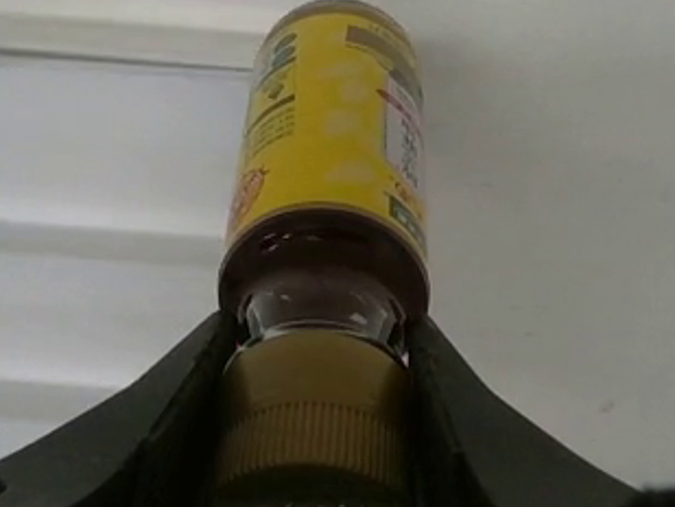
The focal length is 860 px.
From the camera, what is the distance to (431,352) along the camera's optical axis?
123 mm

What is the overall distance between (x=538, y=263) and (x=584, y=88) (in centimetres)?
7.7

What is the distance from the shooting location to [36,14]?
0.34 metres

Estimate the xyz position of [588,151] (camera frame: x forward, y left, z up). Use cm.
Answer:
(34.8, -10.3, 4.2)

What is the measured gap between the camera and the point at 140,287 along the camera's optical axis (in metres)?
0.38

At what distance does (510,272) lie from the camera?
1.217ft

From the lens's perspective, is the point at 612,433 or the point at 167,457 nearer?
the point at 167,457

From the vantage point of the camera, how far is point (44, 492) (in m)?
0.07

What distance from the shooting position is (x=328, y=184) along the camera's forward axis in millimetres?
145

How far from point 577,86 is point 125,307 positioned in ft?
0.70

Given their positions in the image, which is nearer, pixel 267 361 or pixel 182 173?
pixel 267 361

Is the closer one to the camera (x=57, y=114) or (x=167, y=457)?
(x=167, y=457)

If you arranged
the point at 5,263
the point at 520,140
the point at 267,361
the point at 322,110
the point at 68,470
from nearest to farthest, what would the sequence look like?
the point at 68,470 < the point at 267,361 < the point at 322,110 < the point at 520,140 < the point at 5,263

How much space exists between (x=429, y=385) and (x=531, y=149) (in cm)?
25.4

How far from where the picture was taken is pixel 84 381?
1.309 ft

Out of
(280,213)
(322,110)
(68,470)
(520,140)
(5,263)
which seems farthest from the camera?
(5,263)

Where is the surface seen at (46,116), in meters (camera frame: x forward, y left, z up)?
(0.349, 0.118, 0.055)

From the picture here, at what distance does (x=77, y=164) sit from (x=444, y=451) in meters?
0.29

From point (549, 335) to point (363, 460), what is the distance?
29.1 centimetres

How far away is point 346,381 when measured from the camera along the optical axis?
11.5cm

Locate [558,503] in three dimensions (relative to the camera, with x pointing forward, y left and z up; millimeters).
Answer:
(72, -19, -21)

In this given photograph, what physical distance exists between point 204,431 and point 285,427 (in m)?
0.02

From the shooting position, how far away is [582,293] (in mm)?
373
